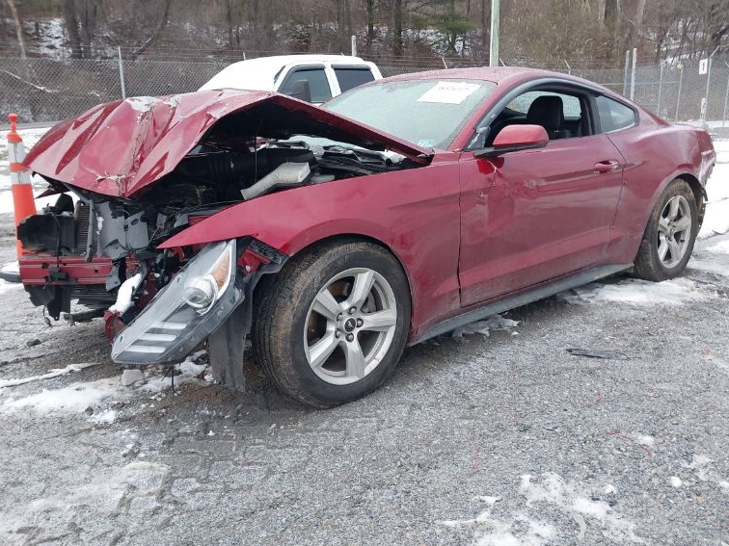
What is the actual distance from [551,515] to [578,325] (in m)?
2.00

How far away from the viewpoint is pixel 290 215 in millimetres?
2726

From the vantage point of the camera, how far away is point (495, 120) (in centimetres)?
376

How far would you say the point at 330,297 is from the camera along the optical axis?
9.38ft

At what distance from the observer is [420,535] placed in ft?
6.95

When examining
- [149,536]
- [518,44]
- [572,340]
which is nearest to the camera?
[149,536]

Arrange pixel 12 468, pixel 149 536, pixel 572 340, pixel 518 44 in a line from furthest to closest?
pixel 518 44 > pixel 572 340 > pixel 12 468 > pixel 149 536

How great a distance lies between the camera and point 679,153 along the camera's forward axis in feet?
15.6

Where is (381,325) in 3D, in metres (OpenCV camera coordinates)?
(0.08, 0.26, 3.05)

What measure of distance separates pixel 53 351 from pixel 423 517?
2614 millimetres

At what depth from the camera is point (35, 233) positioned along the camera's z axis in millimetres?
3320

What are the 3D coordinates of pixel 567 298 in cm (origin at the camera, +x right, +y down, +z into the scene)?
(148, 18, 456)

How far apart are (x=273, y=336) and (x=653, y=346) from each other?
7.61 feet

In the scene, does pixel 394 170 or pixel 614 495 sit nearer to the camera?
pixel 614 495

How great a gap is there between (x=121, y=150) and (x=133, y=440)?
4.39ft

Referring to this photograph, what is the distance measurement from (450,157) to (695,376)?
1.73 metres

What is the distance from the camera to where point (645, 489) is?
7.76 ft

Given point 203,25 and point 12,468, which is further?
point 203,25

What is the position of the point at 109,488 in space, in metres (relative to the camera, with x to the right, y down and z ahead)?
(-0.99, 0.84, 2.40)

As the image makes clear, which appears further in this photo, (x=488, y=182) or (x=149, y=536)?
(x=488, y=182)

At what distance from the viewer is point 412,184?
3.12 meters

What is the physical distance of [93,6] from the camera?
1026 inches

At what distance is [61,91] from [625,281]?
18.7m
